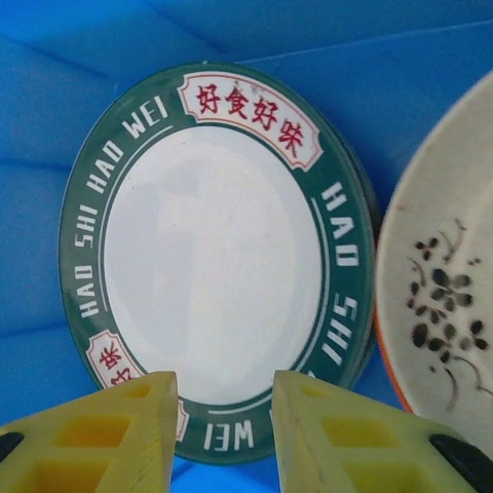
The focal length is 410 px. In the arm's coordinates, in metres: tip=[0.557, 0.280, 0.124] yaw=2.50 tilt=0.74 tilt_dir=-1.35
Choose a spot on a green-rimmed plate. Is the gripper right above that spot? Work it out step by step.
Green-rimmed plate: at (218, 238)
Going straight down, the gripper lands at: (327, 336)
Error right in the picture: about -0.060 m
Error up in the picture: about 0.037 m
Picture right, in the arm's axes = (cos(yaw), sin(yaw)) = (cos(2.50), sin(2.50)) = (-0.801, 0.598)
Picture up, in the arm's axes = (-sin(yaw), cos(yaw)) = (-0.598, -0.801)
Move = error right * picture right + error up * picture up = -0.060 * (-0.801, 0.598) + 0.037 * (-0.598, -0.801) = (0.026, -0.066) m
Target = tip + move = (0.557, 0.280) + (0.026, -0.066) = (0.583, 0.214) m
Length of the move = sqrt(0.026^2 + (-0.066)^2) = 0.071 m
Lined up (within 0.02 m)? 0.071 >= 0.02, so no
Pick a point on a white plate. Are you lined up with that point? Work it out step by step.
White plate: at (464, 256)
Going straight down, the gripper lands at: (327, 336)
Error right in the picture: about 0.043 m
Error up in the picture: about 0.031 m
Picture right, in the arm's axes = (cos(yaw), sin(yaw)) = (cos(2.50), sin(2.50)) = (-0.801, 0.598)
Picture up, in the arm's axes = (-sin(yaw), cos(yaw)) = (-0.598, -0.801)
Move = error right * picture right + error up * picture up = 0.043 * (-0.801, 0.598) + 0.031 * (-0.598, -0.801) = (-0.053, 0.001) m
Target = tip + move = (0.557, 0.280) + (-0.053, 0.001) = (0.504, 0.281) m
Length of the move = sqrt((-0.053)^2 + 0.001^2) = 0.053 m
Lined up (within 0.02 m)? 0.053 >= 0.02, so no
